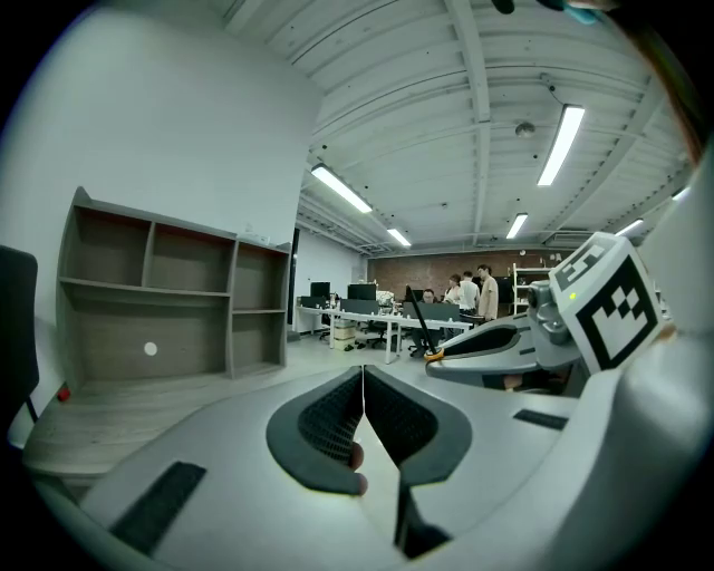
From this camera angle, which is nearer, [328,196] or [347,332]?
[328,196]

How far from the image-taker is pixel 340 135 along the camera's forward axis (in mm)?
1551

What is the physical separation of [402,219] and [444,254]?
196.5 centimetres

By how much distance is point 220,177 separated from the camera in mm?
550

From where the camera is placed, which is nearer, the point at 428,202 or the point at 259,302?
the point at 259,302

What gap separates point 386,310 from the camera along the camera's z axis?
302.3 centimetres

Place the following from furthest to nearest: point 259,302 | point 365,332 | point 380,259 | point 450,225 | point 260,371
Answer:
point 380,259, point 365,332, point 450,225, point 259,302, point 260,371

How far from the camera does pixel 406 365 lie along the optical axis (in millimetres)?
2479

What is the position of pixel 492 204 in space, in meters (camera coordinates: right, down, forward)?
(2.571, -1.528, 2.547)

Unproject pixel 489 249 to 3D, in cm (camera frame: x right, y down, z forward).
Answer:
(371.2, -99.4, 403.1)

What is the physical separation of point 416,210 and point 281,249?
3188mm

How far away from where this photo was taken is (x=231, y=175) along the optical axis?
1.942 ft

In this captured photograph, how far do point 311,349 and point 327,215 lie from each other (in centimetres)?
271.5

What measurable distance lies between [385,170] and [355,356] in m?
3.040

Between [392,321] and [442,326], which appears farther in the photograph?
[392,321]

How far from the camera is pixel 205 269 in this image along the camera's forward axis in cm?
55.0

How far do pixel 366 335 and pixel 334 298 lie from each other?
1.439m

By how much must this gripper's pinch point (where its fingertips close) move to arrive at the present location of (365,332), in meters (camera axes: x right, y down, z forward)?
(0.183, 1.259, 4.310)

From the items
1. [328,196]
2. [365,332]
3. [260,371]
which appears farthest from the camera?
[365,332]

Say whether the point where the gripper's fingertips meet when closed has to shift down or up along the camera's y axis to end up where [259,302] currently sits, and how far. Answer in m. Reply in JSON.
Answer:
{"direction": "down", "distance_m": 0.039}

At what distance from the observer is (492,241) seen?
397.4 cm

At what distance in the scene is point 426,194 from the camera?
2626mm

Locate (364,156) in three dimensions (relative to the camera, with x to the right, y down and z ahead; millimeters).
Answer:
(75, -1609, 1825)

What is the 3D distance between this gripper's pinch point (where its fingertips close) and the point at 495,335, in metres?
0.142

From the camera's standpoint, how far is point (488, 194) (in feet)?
7.508

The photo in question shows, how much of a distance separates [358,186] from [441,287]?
3.634 metres

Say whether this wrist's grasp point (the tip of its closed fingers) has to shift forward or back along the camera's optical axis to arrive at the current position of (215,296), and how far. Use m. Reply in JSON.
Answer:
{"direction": "forward", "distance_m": 0.471}
